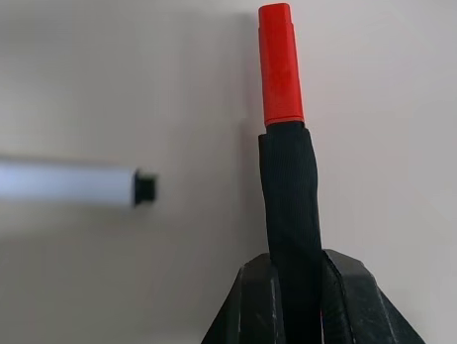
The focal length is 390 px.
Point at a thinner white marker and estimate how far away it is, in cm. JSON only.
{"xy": [45, 177], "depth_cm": 9.7}
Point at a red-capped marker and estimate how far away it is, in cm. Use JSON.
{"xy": [286, 160], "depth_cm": 9.6}
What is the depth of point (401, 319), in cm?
6.9
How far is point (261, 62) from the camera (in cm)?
10.6
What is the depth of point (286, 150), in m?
0.096
